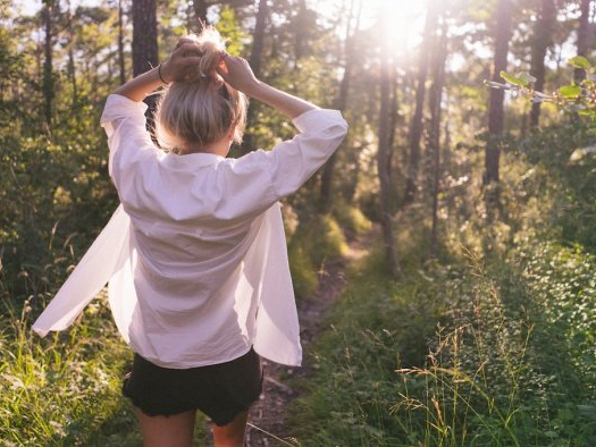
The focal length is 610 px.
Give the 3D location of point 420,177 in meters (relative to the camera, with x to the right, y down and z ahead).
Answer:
(2.73, -1.02, 13.44)

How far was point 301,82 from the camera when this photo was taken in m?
16.0

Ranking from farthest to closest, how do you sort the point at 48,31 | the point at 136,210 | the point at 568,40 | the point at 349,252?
the point at 568,40 → the point at 48,31 → the point at 349,252 → the point at 136,210

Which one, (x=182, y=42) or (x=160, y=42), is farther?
(x=160, y=42)

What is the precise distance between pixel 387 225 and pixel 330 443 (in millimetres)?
7166

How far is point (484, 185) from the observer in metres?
12.5

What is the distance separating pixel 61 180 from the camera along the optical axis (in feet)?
27.3

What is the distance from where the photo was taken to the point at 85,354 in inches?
218

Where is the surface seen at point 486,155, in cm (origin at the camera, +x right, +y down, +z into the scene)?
(419, -150, 1343)

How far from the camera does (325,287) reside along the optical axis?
10763 millimetres

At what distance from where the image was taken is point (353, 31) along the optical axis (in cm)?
2356

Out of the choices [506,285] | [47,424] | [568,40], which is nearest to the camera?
[47,424]

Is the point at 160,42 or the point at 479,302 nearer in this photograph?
the point at 479,302

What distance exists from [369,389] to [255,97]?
9.83ft

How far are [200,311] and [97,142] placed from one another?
7963mm

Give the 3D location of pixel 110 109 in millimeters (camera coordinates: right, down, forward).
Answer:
(-748, -456, 2425)

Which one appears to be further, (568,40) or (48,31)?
(568,40)

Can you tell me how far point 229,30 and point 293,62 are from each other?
9674 millimetres

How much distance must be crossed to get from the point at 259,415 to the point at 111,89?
16.7m

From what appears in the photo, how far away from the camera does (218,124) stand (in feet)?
7.27

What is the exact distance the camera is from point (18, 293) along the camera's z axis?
6.61 m

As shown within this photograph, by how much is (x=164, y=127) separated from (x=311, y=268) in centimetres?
929

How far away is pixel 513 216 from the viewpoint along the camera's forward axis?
10.7 meters
